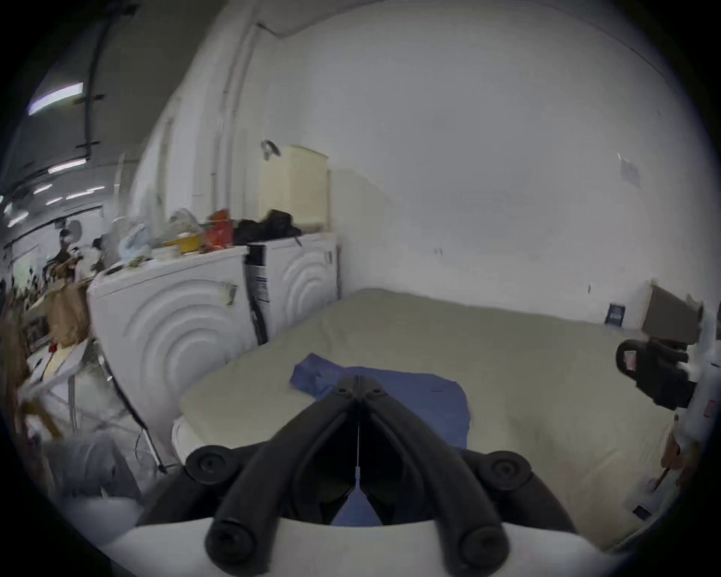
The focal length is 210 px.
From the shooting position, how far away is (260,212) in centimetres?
103.9

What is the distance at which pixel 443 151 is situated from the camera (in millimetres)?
959

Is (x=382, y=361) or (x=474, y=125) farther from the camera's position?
(x=474, y=125)

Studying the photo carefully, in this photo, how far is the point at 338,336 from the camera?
29.61 inches

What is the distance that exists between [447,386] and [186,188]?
183.9 cm

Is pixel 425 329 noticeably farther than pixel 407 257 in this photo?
No

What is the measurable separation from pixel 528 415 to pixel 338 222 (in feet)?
4.495

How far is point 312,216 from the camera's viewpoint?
1.156 m

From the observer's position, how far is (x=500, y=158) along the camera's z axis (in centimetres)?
83.4

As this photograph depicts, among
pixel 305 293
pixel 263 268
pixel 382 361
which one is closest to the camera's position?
pixel 382 361

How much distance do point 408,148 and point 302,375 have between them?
1.238 meters

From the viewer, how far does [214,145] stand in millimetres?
1089

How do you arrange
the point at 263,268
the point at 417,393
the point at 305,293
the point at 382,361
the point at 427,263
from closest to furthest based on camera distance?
the point at 417,393
the point at 382,361
the point at 263,268
the point at 305,293
the point at 427,263

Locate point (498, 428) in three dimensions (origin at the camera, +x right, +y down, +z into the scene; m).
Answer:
(0.306, 0.309, 0.342)

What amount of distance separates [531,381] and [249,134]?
2269 mm

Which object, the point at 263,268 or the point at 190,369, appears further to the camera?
the point at 263,268

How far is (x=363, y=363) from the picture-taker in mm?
604

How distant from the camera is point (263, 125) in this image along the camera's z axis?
1.371 m

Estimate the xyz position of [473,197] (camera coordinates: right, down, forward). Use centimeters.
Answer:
(59.9, -49.4, 96.6)

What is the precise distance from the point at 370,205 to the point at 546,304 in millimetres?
1209

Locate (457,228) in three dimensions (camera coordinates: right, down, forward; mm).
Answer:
(523, -330, 1054)

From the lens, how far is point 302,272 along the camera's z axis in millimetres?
1003

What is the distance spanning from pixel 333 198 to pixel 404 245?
567 mm
